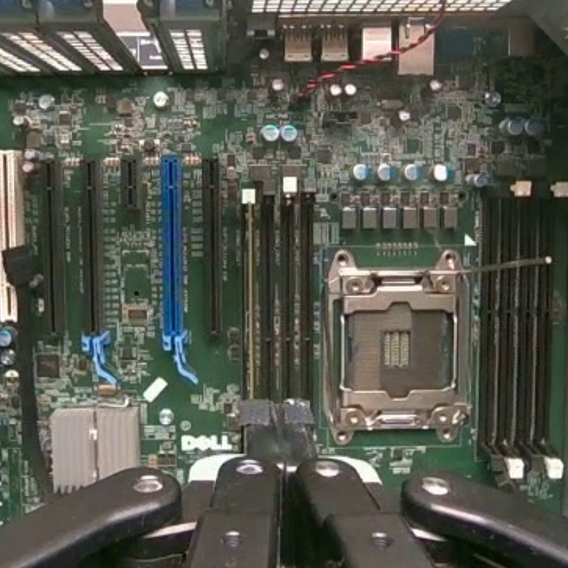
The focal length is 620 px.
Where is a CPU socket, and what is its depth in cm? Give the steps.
Position in the image: (396, 332)
Edge pixels: (395, 269), (397, 430)
Size in the image = √((397 − 395)² + (430 − 269)²) = 161 px
True size ≈ 8.6 cm
Distance from the camera = focal length × true size ÷ size in the image = 620 × 8.6 ÷ 161 = 33.1 cm
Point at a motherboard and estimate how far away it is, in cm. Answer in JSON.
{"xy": [348, 249], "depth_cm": 32.3}
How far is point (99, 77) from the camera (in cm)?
31.7
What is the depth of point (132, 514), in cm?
9.2
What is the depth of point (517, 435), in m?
0.326
